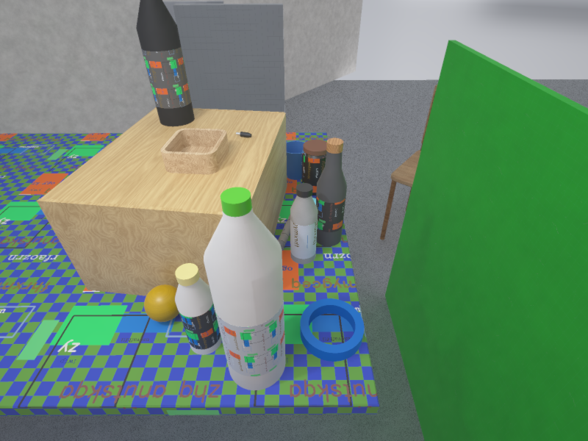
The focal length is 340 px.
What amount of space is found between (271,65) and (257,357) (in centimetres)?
218.9

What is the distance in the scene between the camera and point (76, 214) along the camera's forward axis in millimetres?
523

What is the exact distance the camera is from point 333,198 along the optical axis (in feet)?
2.164

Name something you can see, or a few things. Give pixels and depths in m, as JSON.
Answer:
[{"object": "bottle", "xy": [331, 196], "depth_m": 0.657}, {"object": "tray", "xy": [196, 145], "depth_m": 0.654}]

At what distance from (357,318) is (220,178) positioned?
1.068 ft

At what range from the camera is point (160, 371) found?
516 mm

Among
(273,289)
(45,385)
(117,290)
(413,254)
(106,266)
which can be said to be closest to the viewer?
(273,289)

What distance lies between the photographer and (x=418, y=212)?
1.300m

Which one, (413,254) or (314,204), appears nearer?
(314,204)

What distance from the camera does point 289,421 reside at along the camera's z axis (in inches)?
51.30

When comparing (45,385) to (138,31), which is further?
(138,31)

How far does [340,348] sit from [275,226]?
1.096 ft

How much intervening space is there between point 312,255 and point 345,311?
0.149 meters

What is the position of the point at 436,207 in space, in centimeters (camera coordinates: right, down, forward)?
(47.8, -4.3, 113.9)

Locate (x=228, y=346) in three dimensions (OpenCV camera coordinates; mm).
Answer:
(-84, 163, 439)

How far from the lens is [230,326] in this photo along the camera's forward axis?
0.403m

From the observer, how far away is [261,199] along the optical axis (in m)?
0.593

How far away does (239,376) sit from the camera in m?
0.477
